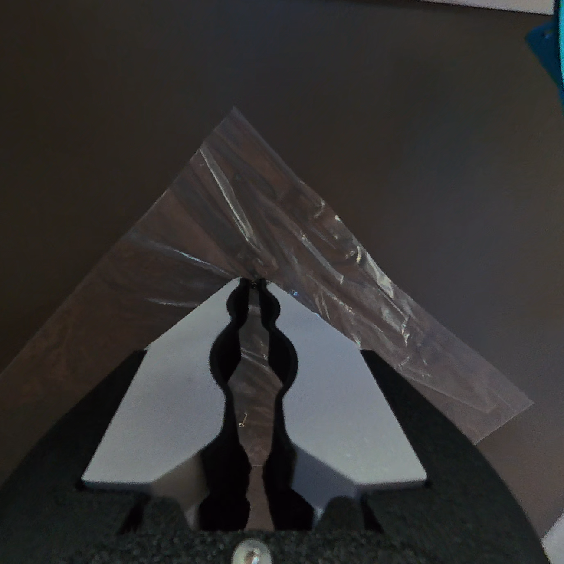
**The surface at (308, 384): less than 20 centimetres from camera? (yes/no)**
yes

**The surface at (464, 447): less than 5.1 centimetres from camera? (yes/no)**
no

**The surface at (210, 459): less than 4 centimetres from camera? (yes/no)**
no

**The surface at (442, 107): less than 10 centimetres from camera? (yes/no)**
no

